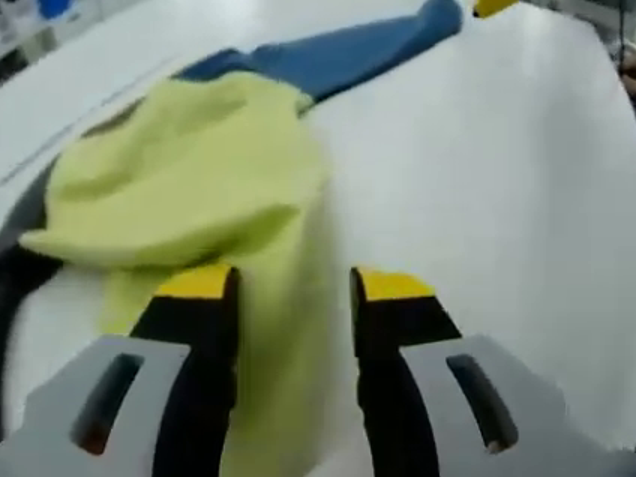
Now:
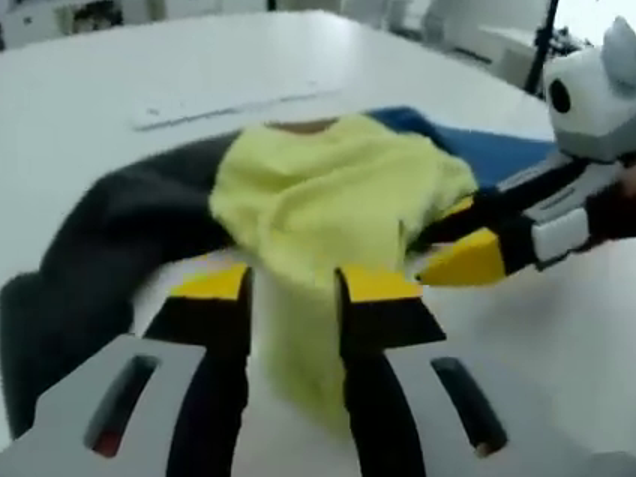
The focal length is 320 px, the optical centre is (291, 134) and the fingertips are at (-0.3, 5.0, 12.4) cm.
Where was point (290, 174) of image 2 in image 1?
[98, 178]
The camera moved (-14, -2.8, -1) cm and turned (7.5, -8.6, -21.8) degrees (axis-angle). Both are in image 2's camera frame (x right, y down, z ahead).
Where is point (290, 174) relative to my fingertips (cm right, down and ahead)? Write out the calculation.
Same point in image 1: (98, 178)
Lens distortion: too large to triangulate
Estimated depth ~ 24.5 cm
Right of the camera = (x - centre x) * depth / focal length = (290 - 291) * 24.5 / 320 = -0.1 cm
Down from the camera = (y - centre y) * depth / focal length = (174 - 134) * 24.5 / 320 = 3.1 cm
From the fingertips = (right, down, depth) - fingertips = (-0.1, 3.1, 24.5) - (-0.3, 5.0, 12.4) = (0.2, -1.9, 12.1) cm
Is that point where the fingertips would close? no
